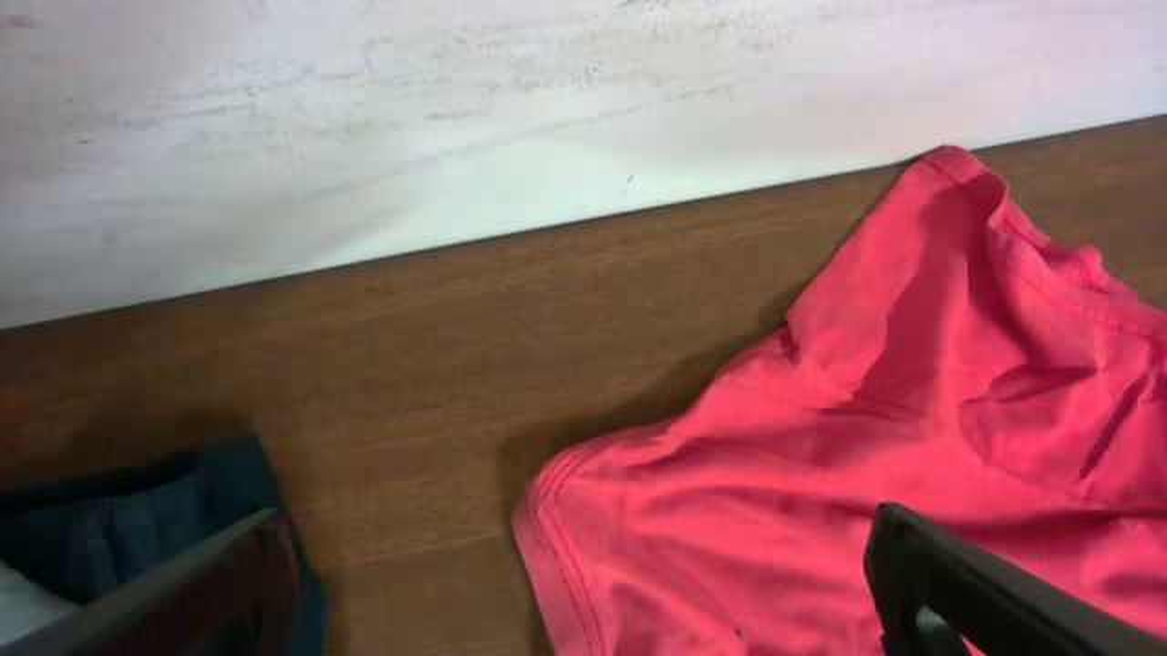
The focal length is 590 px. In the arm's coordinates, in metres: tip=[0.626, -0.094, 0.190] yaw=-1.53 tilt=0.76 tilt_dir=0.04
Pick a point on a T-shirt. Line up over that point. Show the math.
T-shirt: at (950, 392)
Spot straight below the gripper: (578, 522)
Gap right in the picture ≈ 0.179 m
Gap up in the picture ≈ 0.061 m
Picture right, in the arm's axes = (cos(yaw), sin(yaw)) = (cos(-1.53), sin(-1.53)) = (0.041, -0.999)
Picture up, in the arm's axes = (-sin(yaw), cos(yaw)) = (0.999, 0.041)
Move = gap right × picture right + gap up × picture up = 0.179 × (0.041, -0.999) + 0.061 × (0.999, 0.041) = (0.068, -0.176) m
Target = tip + move = (0.626, -0.094) + (0.068, -0.176) = (0.694, -0.270) m
Distance to move = √(0.068² + (-0.176)²) = 0.189 m
Lined up already (within 0.02 m)? 0.189 ≥ 0.02, so no
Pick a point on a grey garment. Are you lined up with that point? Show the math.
Grey garment: at (33, 609)
Spot straight below the gripper: (578, 522)
Gap right in the picture ≈ -0.192 m
Gap up in the picture ≈ -0.031 m
Picture right, in the arm's axes = (cos(yaw), sin(yaw)) = (cos(-1.53), sin(-1.53)) = (0.041, -0.999)
Picture up, in the arm's axes = (-sin(yaw), cos(yaw)) = (0.999, 0.041)
Move = gap right × picture right + gap up × picture up = -0.192 × (0.041, -0.999) + (-0.031) × (0.999, 0.041) = (-0.039, 0.191) m
Target = tip + move = (0.626, -0.094) + (-0.039, 0.191) = (0.587, 0.097) m
Distance to move = √((-0.039)² + 0.191²) = 0.195 m
Lined up (within 0.02 m)? 0.195 ≥ 0.02, so no
